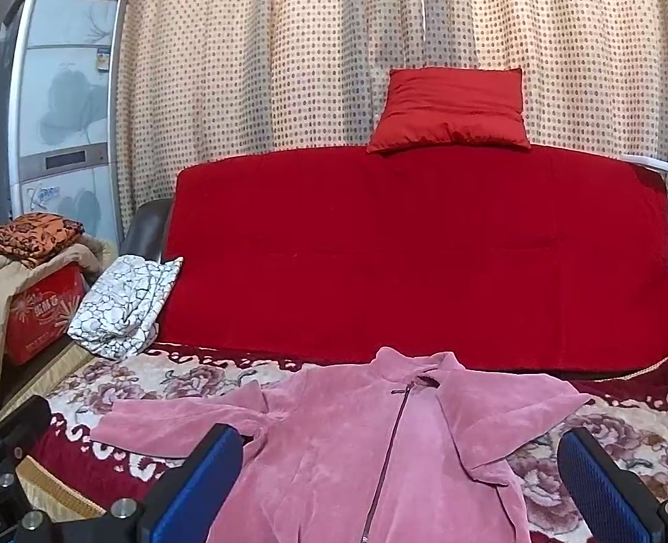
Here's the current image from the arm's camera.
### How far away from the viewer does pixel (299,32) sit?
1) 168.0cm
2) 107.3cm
2) 107.3cm

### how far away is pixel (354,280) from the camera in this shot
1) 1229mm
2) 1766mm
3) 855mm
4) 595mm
3) 855mm

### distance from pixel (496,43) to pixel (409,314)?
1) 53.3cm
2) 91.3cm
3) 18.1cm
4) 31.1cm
2) 91.3cm

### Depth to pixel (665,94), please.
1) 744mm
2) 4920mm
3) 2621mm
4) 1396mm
1) 744mm

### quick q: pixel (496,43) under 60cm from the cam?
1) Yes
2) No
2) No

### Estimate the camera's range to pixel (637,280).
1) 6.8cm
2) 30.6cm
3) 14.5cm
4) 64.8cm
4) 64.8cm

